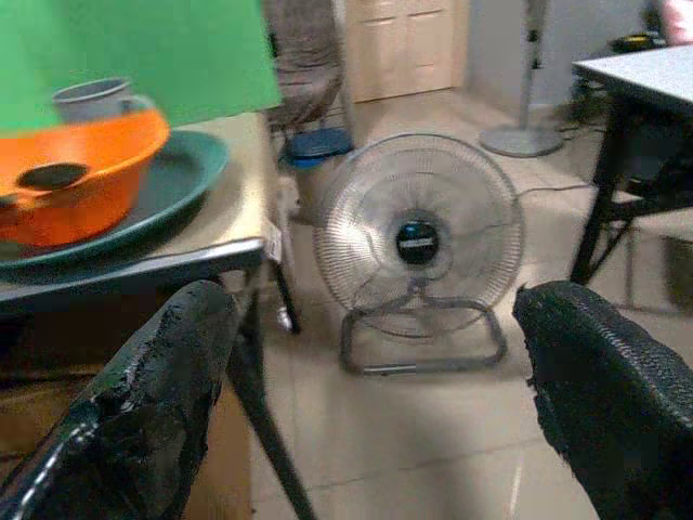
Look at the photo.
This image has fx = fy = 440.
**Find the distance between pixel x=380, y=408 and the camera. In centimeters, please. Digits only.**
95

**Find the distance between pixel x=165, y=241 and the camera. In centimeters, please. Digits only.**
32

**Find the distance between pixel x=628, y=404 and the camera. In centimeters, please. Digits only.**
6

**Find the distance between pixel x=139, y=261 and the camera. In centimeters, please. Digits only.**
30

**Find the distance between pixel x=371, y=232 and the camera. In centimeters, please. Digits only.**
90

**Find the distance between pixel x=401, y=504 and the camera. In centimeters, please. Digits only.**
81

